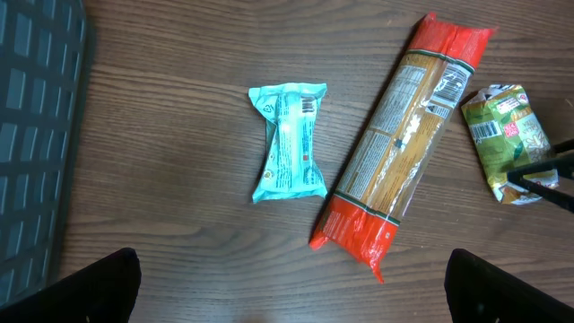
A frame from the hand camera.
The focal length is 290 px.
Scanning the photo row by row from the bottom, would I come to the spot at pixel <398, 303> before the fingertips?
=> Yes.
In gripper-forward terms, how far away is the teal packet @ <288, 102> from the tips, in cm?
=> Around 22.8 centimetres.
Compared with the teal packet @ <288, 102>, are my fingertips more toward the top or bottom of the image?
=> Bottom.
